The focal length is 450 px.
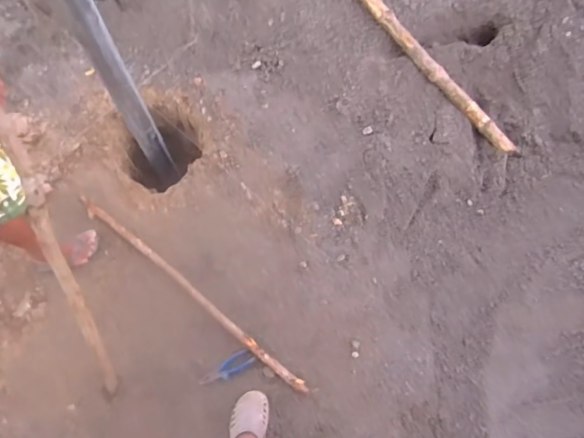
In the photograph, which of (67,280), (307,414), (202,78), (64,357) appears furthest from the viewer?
(202,78)

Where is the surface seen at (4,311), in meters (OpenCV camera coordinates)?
(-1.020, 0.327, 1.607)

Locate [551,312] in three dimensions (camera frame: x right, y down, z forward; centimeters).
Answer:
(78.6, 28.5, 135.1)

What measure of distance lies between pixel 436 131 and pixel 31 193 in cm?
122.0

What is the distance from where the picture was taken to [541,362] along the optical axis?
1.317 metres

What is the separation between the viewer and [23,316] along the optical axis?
1.593 meters

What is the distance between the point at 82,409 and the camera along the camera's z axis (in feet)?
4.895

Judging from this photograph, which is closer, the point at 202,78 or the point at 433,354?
the point at 433,354

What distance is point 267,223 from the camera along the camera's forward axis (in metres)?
1.597

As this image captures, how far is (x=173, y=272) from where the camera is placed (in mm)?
1584

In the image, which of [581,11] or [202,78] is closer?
[581,11]

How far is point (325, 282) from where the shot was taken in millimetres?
1505

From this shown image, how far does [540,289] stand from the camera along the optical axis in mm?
1376

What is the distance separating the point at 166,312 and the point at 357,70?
1.096 m

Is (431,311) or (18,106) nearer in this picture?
(431,311)

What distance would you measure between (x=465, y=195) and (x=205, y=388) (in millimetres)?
1070

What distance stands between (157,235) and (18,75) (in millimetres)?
1000

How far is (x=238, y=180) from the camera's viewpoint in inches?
63.67

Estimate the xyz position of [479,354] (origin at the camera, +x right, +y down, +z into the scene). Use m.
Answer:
(0.567, 0.411, 1.350)

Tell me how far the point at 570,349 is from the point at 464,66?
3.156ft

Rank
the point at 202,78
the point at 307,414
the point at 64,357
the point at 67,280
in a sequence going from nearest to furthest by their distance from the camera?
the point at 67,280 < the point at 307,414 < the point at 64,357 < the point at 202,78

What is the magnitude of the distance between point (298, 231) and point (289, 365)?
45.0cm

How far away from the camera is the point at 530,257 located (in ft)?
4.688
